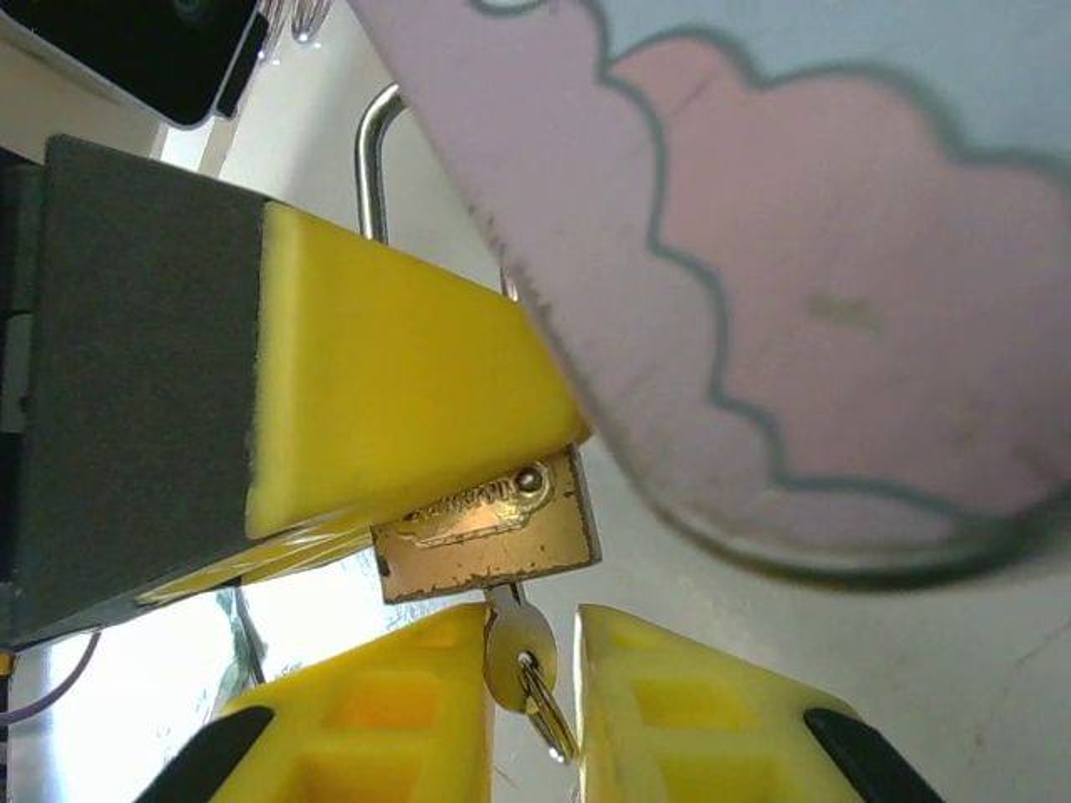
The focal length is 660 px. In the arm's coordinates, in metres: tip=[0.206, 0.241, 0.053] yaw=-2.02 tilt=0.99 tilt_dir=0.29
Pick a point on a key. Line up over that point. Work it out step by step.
Key: at (516, 644)
Spot straight below the gripper: (541, 637)
Gap right in the image ≈ 0.000 m
Gap up in the image ≈ 0.000 m
Image right, in the arm's axes = (cos(yaw), sin(yaw)) = (cos(-2.02), sin(-2.02)) = (-0.434, -0.901)
Image up, in the arm's axes = (-sin(yaw), cos(yaw)) = (0.901, -0.434)
Move = gap right × image right + gap up × image up = 0.000 × (-0.434, -0.901) + 0.000 × (0.901, -0.434) = (0.000, 0.000) m
Goal = tip + move = (0.206, 0.241) + (0.000, 0.000) = (0.206, 0.241) m
Distance to move = √(0.000² + 0.000²) = 0.000 m
Lined up before moving (within 0.02 m)? 0.000 < 0.02, so yes
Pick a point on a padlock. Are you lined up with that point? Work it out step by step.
Padlock: at (486, 536)
Spot straight below the gripper: (541, 637)
Gap right in the image ≈ 0.003 m
Gap up in the image ≈ 0.015 m
Image right, in the arm's axes = (cos(yaw), sin(yaw)) = (cos(-2.02), sin(-2.02)) = (-0.434, -0.901)
Image up, in the arm's axes = (-sin(yaw), cos(yaw)) = (0.901, -0.434)
Move = gap right × image right + gap up × image up = 0.003 × (-0.434, -0.901) + 0.015 × (0.901, -0.434) = (0.012, -0.009) m
Goal = tip + move = (0.206, 0.241) + (0.012, -0.009) = (0.218, 0.232) m
Distance to move = √(0.012² + (-0.009)²) = 0.015 m
Lined up (within 0.02 m)? 0.015 < 0.02, so yes
